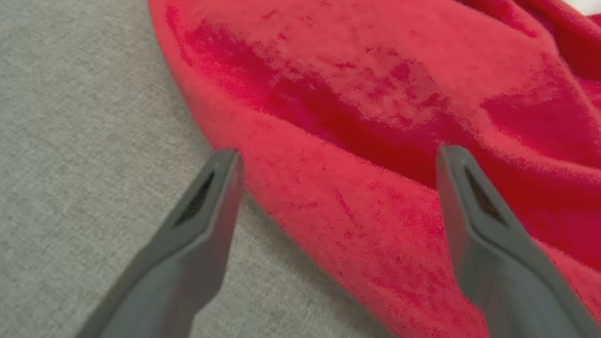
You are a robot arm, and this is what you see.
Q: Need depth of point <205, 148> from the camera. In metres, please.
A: Roughly 0.175 m from the viewpoint.
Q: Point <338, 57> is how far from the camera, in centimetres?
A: It's about 14.2 cm away.
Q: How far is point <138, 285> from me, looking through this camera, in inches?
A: The depth is 3.0 in.
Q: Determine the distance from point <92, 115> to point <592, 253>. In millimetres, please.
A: Best guess: 173 mm.
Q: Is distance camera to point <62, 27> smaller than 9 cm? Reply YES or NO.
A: NO
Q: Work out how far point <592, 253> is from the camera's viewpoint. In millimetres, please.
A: Estimated at 131 mm.
